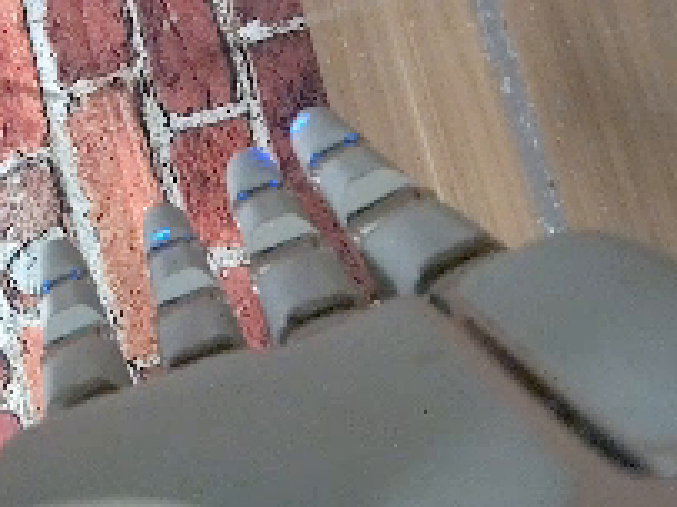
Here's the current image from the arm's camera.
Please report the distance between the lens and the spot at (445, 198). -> Around 36 centimeters.
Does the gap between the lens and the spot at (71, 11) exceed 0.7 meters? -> No.
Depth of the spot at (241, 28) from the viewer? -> Around 52 centimeters.
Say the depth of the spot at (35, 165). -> Around 48 centimeters.
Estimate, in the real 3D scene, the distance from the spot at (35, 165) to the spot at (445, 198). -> Around 28 centimeters.
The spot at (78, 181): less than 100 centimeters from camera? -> Yes.
